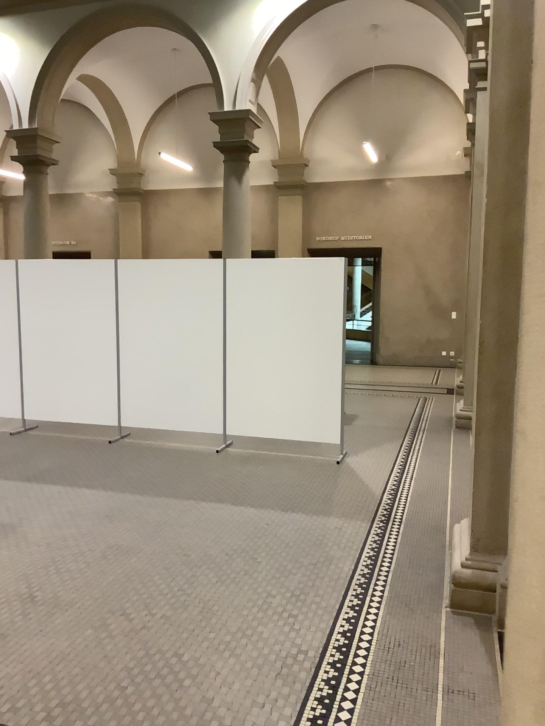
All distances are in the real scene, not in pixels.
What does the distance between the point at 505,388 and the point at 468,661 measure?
1.31 metres

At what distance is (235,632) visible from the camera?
2811 millimetres

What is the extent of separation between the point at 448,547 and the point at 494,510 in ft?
1.93

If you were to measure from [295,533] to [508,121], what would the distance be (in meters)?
2.70

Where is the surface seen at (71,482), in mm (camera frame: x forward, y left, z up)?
(4770, 1578, -1002)

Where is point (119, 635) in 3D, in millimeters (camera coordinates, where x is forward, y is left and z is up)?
(2770, 696, -1283)

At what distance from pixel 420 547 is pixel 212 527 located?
4.40 feet

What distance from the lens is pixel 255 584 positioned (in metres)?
3.27

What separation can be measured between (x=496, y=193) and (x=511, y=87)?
1.65 ft

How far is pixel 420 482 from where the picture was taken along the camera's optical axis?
16.0 ft

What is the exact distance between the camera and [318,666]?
8.43ft

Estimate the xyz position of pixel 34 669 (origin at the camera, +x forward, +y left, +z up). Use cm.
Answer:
(253, 99, -131)

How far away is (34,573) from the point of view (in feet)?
11.0

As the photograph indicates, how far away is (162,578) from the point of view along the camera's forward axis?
3311mm

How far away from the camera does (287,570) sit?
3438 mm

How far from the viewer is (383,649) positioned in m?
2.68

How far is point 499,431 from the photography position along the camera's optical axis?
3115 mm
